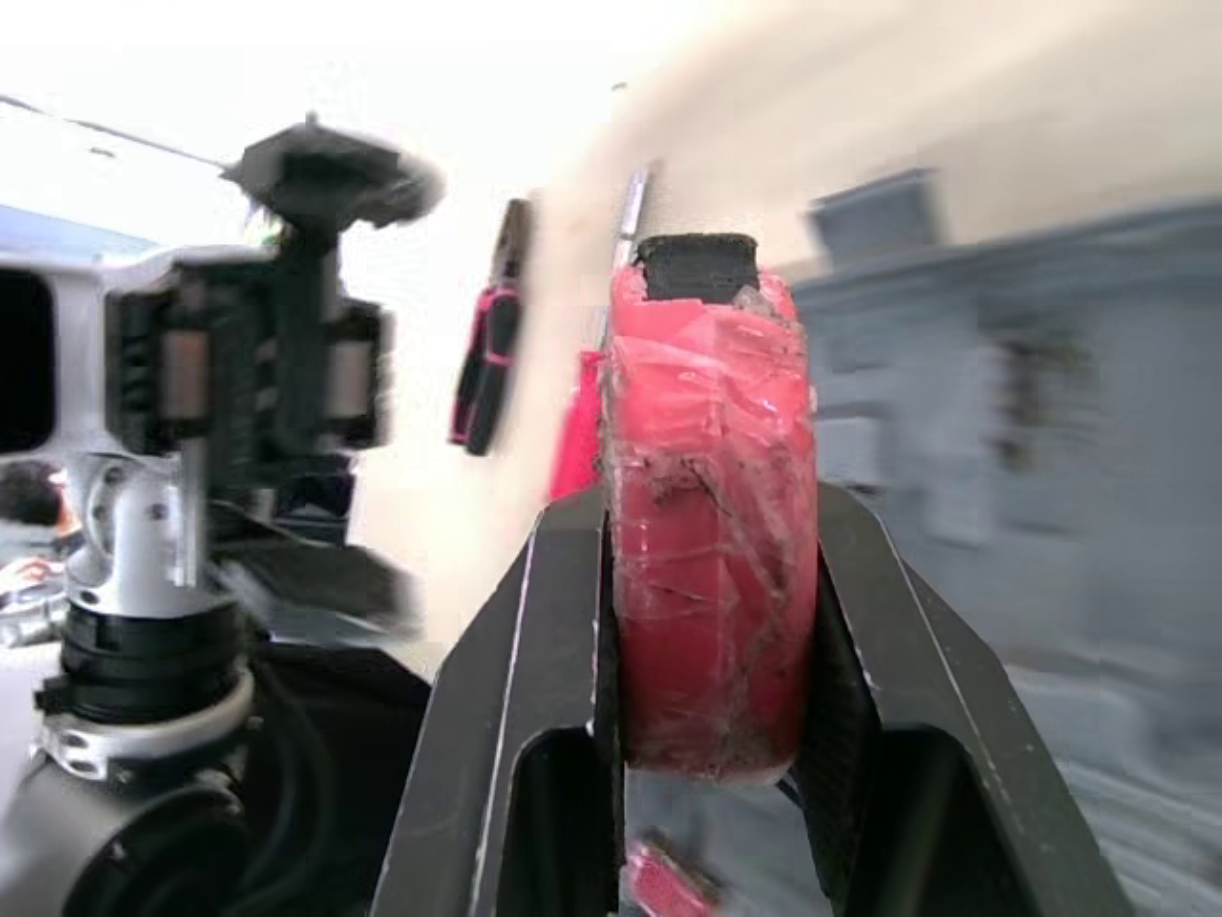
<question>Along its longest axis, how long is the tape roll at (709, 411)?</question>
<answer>5.4 centimetres</answer>
